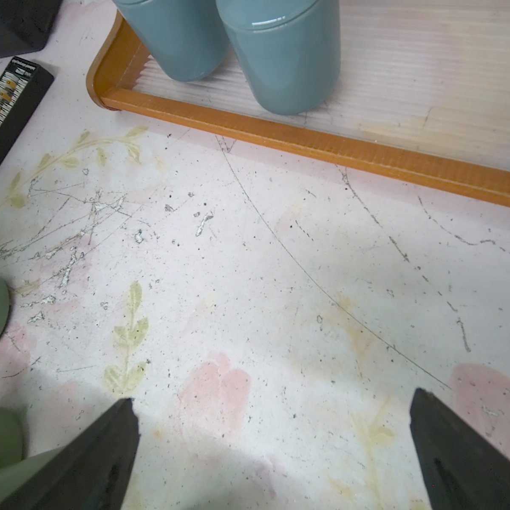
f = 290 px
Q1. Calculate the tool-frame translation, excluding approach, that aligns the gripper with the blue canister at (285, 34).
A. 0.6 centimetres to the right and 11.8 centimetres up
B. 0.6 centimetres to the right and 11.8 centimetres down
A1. A

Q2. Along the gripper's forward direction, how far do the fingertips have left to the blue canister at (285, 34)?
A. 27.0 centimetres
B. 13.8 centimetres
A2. B

